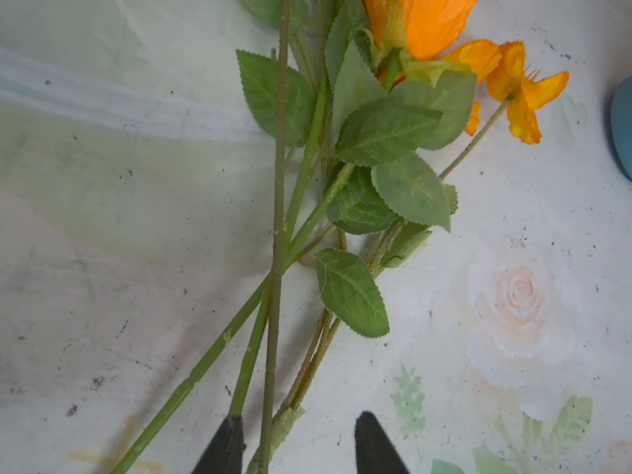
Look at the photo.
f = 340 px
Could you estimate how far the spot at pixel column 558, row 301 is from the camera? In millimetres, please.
249 mm.
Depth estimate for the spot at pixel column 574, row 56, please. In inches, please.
11.8 in.
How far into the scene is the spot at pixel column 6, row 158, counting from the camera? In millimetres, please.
122 mm.
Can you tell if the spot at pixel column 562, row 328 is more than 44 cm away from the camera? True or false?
False.
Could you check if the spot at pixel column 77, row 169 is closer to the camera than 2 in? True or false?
False.
